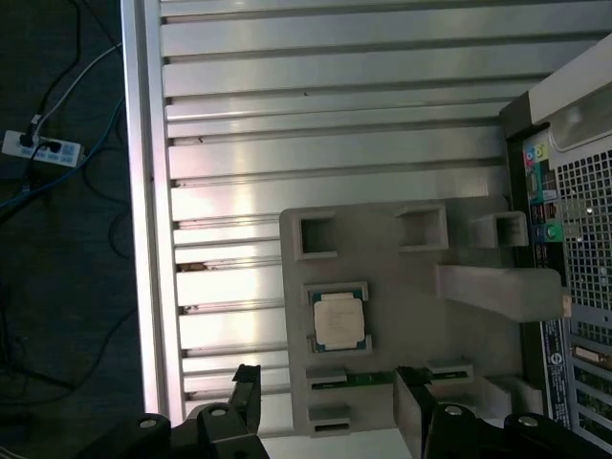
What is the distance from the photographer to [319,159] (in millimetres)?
358

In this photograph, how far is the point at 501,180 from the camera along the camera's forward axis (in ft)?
1.183

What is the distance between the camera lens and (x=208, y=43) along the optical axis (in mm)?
360

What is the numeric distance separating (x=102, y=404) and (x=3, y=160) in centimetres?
80.1

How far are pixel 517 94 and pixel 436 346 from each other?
0.256 meters

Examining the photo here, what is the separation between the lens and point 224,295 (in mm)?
351

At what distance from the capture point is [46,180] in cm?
114.4

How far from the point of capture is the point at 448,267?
32.5 cm

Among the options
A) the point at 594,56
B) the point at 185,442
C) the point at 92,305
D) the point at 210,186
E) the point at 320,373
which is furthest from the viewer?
the point at 92,305

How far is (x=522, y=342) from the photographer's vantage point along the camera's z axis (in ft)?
1.138

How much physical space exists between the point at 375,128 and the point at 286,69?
10.2cm

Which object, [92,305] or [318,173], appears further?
[92,305]

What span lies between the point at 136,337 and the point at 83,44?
36.65 inches

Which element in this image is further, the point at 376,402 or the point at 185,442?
the point at 376,402

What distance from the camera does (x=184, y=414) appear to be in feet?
1.135

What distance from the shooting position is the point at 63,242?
1146 mm

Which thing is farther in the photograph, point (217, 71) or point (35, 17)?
point (35, 17)

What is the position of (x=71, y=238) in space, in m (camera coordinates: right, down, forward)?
(-0.718, 0.013, 1.147)

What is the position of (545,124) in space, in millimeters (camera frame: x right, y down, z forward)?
(196, -90, 306)

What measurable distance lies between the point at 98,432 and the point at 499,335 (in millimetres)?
1240

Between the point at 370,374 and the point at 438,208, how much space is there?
15.9 centimetres

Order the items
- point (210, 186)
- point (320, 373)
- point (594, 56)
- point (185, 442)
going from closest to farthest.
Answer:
point (185, 442), point (594, 56), point (320, 373), point (210, 186)

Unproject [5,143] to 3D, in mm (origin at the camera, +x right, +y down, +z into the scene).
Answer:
(-911, -274, 1133)
